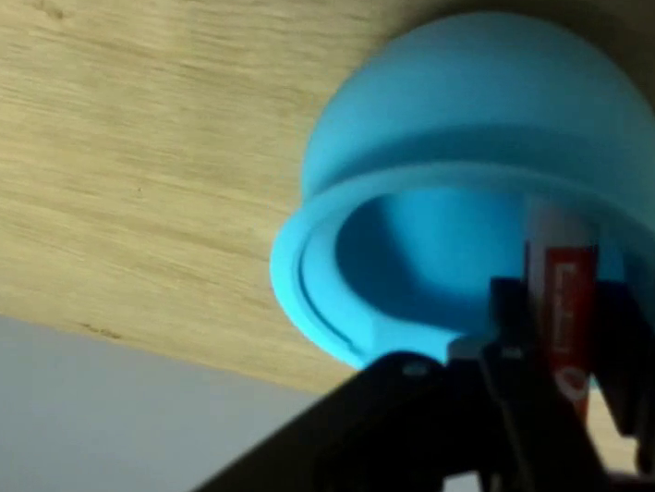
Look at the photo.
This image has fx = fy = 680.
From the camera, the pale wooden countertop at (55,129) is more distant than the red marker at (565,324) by 14.1 cm.
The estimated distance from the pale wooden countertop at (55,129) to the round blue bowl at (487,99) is 20.7 cm.
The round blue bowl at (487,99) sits 13.7 cm from the camera.
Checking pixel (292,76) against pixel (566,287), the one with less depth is pixel (566,287).
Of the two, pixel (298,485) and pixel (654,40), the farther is pixel (654,40).
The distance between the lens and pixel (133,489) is 72.0 cm.
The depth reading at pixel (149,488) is 71.5 cm.
